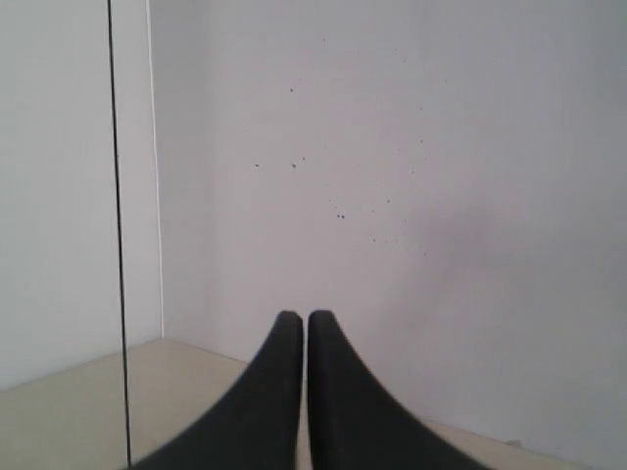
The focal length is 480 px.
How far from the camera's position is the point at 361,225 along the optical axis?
73.1 centimetres

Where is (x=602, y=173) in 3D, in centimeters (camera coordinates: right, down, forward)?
(33.1, -4.7, 55.5)

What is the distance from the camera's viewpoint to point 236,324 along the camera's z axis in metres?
0.91

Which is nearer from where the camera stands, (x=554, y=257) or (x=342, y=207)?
(x=554, y=257)

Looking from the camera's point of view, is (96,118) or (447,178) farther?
(96,118)

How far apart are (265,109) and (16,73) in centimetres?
38.4

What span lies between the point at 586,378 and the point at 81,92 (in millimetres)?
870

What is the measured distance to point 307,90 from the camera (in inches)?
29.82

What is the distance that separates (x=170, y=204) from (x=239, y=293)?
233mm

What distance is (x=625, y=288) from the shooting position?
55.6 cm

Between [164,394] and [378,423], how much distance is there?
2.732 ft

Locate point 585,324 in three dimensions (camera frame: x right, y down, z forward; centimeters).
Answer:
(32.6, 13.1, 58.3)

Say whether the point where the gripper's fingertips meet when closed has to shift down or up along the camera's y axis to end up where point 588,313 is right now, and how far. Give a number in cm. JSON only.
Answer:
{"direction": "down", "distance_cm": 8.5}

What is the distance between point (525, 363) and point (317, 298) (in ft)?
1.04

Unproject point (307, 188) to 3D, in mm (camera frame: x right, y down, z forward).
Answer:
(-8, -44, 777)

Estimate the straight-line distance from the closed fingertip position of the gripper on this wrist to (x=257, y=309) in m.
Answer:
0.77

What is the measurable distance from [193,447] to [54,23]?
0.90 m

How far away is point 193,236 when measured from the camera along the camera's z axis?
939 mm

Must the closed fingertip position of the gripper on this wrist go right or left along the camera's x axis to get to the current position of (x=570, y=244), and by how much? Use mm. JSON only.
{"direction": "right", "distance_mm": 309}

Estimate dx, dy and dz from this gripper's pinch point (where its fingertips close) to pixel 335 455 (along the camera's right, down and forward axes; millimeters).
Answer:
(3, -1, -59)

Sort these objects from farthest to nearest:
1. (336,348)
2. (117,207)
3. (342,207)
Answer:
(117,207) > (342,207) > (336,348)

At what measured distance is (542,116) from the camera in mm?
582

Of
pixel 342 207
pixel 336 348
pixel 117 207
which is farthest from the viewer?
pixel 117 207

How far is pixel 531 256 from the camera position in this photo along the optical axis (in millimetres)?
606

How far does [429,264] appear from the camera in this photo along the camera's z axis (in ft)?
2.23

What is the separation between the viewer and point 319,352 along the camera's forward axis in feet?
0.31

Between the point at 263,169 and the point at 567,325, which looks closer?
the point at 567,325
